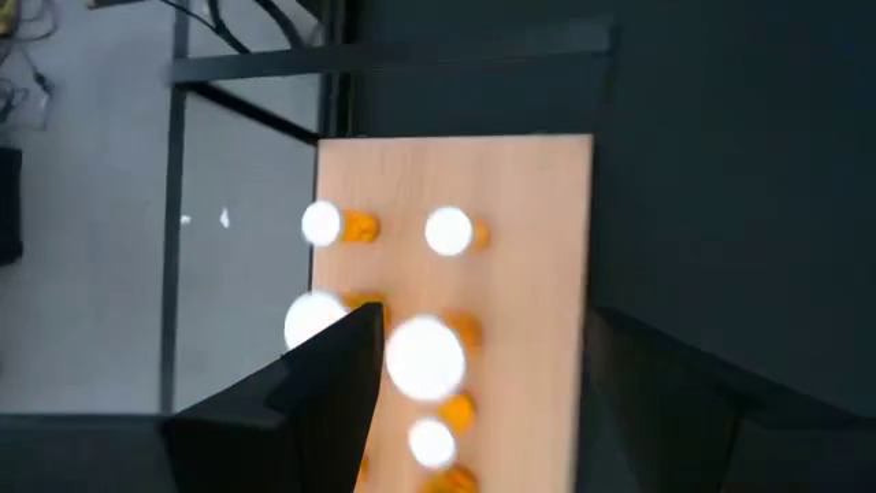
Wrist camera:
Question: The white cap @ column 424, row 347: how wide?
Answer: 1.7 inches

